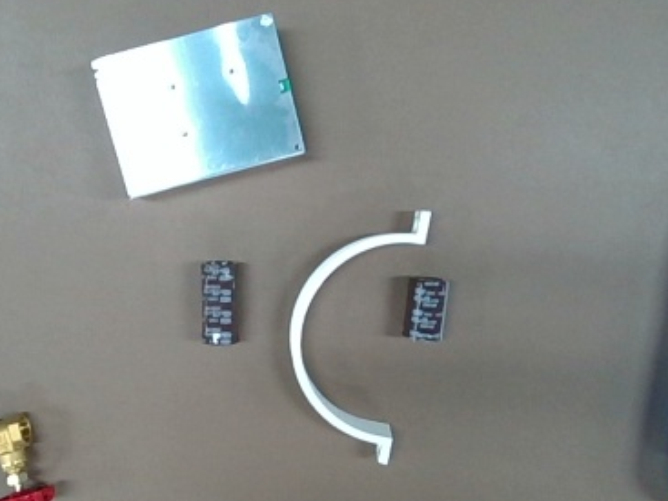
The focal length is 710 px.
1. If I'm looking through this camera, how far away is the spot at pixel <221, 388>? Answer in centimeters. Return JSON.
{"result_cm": 55.5}
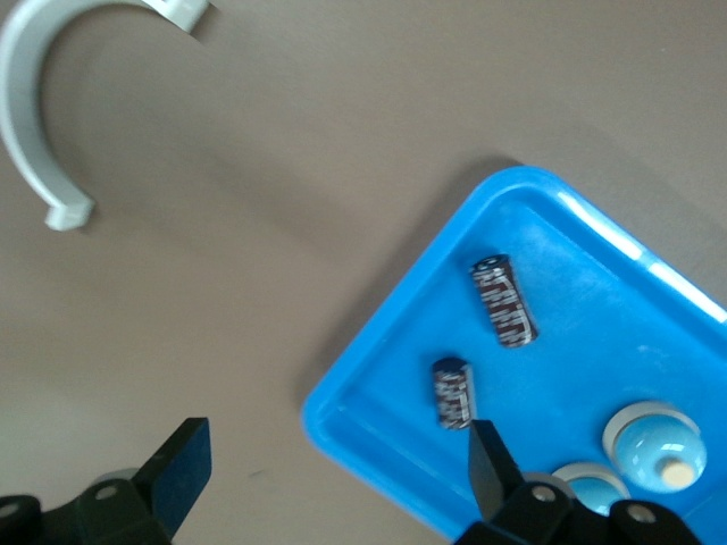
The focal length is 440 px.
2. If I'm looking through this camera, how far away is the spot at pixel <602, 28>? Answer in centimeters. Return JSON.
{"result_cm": 27.2}
